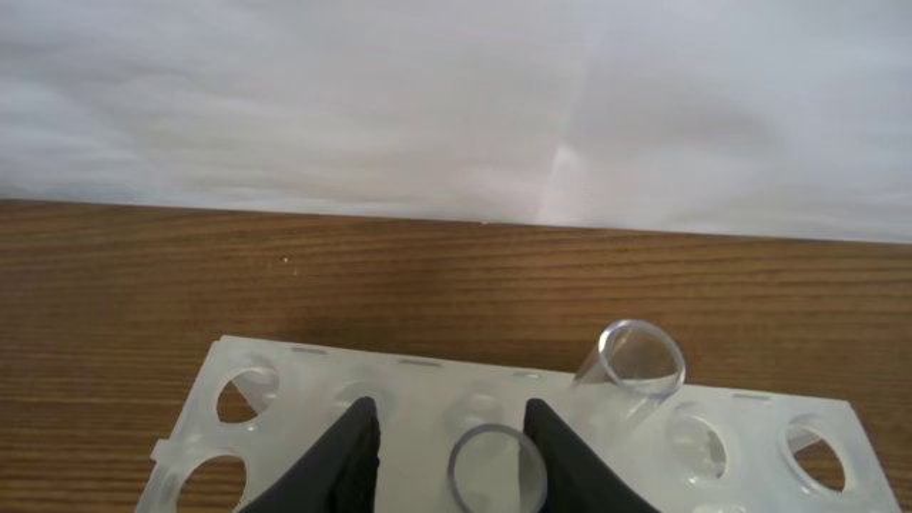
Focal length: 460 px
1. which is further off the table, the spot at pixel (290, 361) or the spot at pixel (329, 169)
The spot at pixel (290, 361).
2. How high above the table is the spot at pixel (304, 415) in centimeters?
9.2 cm.
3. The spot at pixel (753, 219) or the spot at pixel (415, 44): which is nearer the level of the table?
The spot at pixel (753, 219).
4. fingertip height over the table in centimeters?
11.5 cm.
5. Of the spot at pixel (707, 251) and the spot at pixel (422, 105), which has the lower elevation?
The spot at pixel (707, 251).
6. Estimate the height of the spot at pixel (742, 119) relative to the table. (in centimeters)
8.4 cm.
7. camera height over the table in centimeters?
21.2 cm.
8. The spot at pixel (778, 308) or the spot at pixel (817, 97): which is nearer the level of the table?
The spot at pixel (778, 308).
